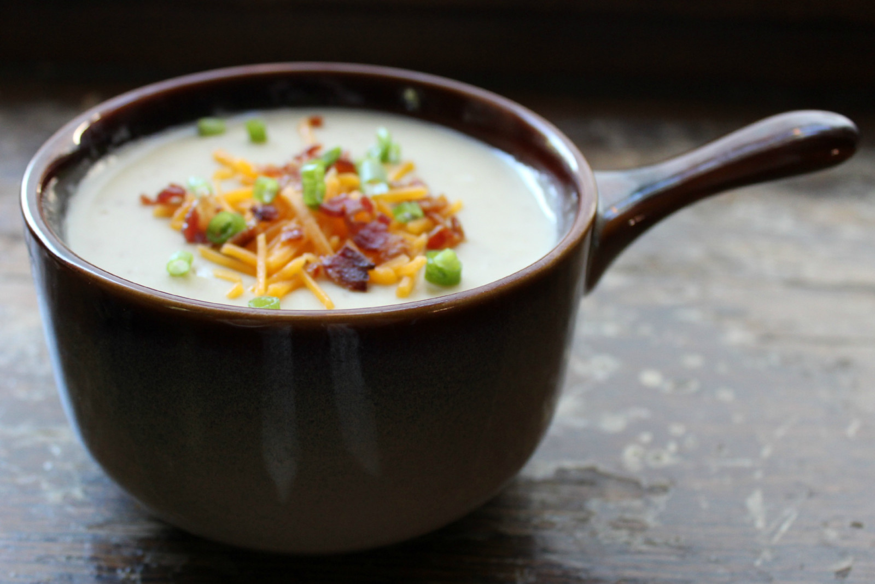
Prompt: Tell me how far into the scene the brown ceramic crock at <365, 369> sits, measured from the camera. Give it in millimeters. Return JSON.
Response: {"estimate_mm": 246}

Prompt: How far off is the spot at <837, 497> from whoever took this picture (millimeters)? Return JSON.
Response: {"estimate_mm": 323}

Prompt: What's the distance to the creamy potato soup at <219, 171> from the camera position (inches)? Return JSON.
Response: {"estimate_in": 12.8}

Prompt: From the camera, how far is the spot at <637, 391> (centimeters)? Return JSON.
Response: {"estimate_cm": 35.8}

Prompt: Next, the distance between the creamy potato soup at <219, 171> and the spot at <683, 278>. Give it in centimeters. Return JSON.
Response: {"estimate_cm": 16.5}

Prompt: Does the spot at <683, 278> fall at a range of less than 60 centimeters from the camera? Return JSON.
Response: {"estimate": true}

